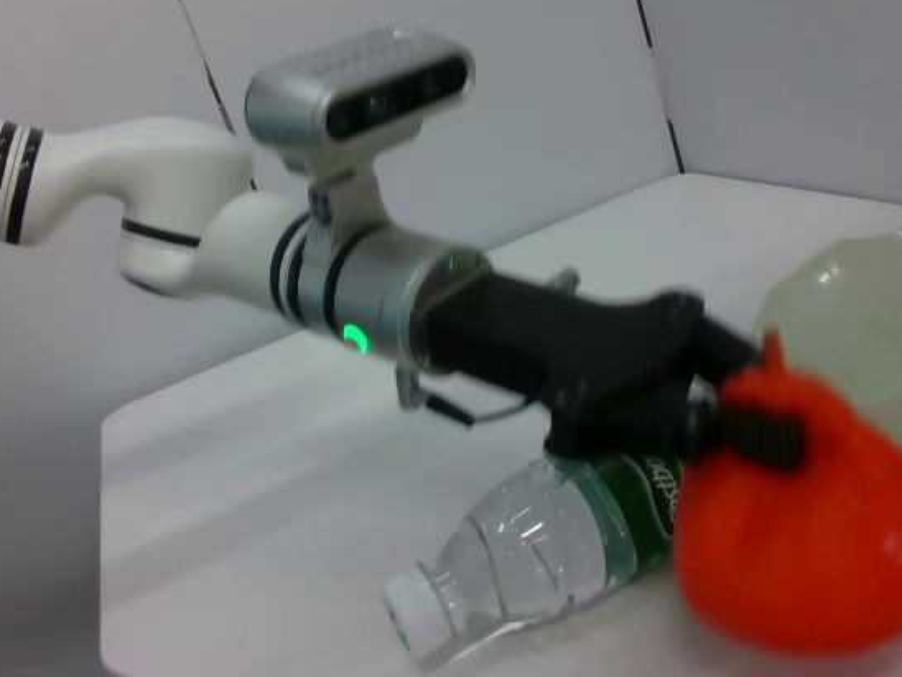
If the robot picked up the plate near [871, 297], it would carry it to the bottle by moving it to the left in the frame.
Along the image's vertical axis, the bottle is displaced from the plate near [871, 297] in this direction: down.
